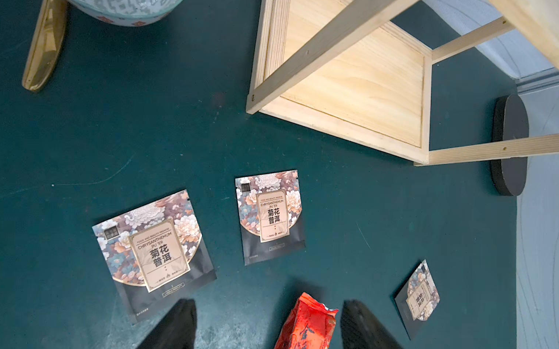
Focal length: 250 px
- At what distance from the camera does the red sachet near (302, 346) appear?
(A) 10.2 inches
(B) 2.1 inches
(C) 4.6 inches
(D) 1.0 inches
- A
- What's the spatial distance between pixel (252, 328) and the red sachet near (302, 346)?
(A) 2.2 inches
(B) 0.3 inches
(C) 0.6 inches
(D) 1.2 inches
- A
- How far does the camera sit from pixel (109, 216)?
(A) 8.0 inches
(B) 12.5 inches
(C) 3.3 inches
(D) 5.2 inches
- A
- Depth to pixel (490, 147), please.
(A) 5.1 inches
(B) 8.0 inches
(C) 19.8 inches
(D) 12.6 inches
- D
